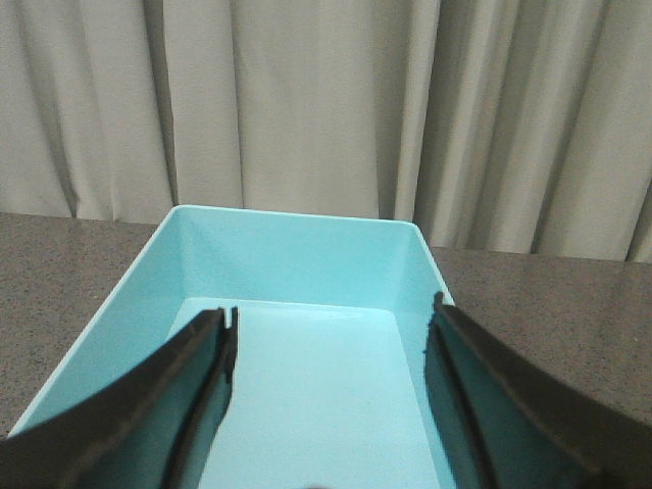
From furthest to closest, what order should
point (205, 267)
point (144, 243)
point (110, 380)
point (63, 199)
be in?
point (63, 199), point (144, 243), point (205, 267), point (110, 380)

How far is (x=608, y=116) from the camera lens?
0.633 meters

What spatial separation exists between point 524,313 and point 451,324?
0.500 metres

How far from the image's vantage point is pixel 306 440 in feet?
1.216

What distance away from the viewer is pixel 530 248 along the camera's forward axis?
733 mm

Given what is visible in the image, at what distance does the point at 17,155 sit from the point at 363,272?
46.9 cm

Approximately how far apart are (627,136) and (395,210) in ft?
1.000

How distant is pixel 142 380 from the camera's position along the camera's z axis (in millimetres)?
83

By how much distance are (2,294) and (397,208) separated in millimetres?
471

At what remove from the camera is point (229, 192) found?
2.162 feet

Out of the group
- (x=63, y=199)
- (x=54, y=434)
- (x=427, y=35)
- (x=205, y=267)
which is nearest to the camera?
(x=54, y=434)

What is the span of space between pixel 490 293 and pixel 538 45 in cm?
31.6

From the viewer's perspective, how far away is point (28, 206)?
672 mm

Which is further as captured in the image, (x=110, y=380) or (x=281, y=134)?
(x=281, y=134)

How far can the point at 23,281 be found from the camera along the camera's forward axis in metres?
0.529

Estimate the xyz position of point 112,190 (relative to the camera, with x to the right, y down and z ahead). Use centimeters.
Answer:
(-27.8, -7.1, 65.4)

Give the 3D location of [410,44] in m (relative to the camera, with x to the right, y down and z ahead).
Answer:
(0.102, -0.242, 0.597)

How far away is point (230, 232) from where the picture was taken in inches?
19.27

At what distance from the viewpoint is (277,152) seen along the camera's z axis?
25.99 inches

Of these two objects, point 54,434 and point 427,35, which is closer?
point 54,434

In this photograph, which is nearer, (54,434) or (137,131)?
(54,434)

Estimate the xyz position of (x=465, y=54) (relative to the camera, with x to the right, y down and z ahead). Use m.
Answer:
(0.175, -0.237, 0.618)

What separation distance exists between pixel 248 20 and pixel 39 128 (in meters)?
0.293
